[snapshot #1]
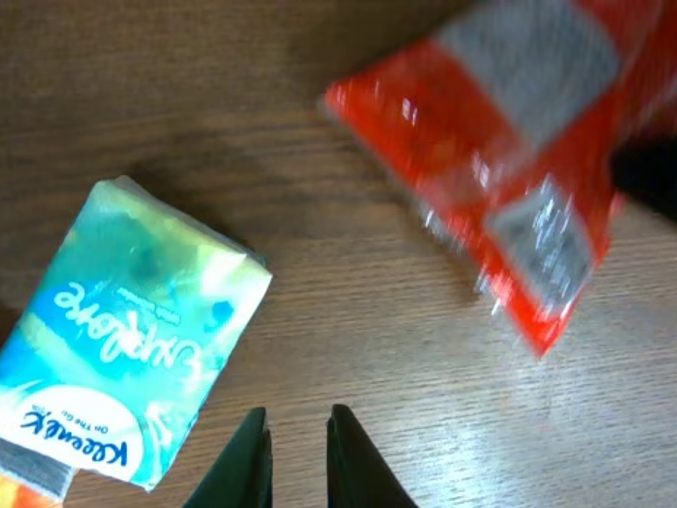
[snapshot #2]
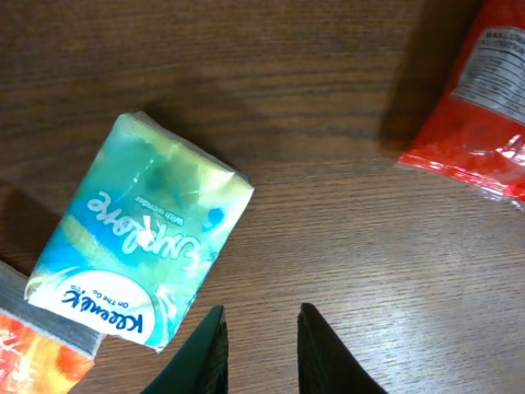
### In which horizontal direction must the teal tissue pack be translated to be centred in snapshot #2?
Right

